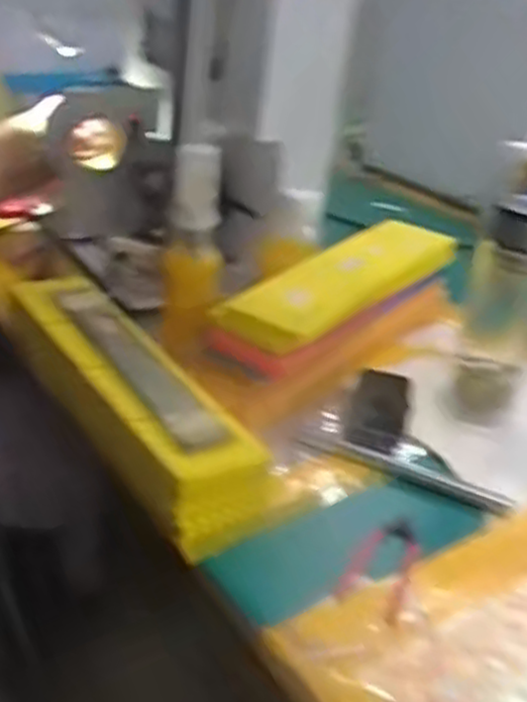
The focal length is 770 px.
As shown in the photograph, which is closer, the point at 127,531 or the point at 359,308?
the point at 359,308

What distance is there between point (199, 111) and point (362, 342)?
1.025 ft

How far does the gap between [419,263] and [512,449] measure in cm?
24.6

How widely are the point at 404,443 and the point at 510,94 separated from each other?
4.058ft

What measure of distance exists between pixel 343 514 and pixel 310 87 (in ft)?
1.667

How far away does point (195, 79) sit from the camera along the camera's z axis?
2.737 ft

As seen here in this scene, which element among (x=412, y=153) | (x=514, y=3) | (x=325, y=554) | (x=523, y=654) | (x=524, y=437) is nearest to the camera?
(x=523, y=654)

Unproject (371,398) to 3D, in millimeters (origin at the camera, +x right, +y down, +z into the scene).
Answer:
(100, 44, 720)

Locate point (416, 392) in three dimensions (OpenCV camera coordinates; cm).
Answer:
(14.3, 3.9, 73.3)

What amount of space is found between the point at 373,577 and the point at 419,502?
0.335 feet

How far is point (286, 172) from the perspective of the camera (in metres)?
0.956

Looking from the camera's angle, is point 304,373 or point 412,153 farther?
point 412,153

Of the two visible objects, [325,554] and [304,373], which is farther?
[304,373]

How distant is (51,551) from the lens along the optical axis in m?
1.116

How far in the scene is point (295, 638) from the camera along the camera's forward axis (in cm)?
47.9

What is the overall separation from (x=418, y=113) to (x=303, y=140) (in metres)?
0.882

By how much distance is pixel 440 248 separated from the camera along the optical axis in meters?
0.890

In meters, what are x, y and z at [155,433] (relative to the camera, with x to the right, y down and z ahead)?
(-0.083, 0.063, 0.582)

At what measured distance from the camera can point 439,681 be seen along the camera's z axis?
0.463 m

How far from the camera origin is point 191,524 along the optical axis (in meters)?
0.555

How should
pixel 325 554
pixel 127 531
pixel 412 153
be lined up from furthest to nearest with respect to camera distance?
pixel 412 153 → pixel 127 531 → pixel 325 554

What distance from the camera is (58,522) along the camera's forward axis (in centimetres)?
109.1

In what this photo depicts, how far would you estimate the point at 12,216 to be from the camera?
1233 millimetres
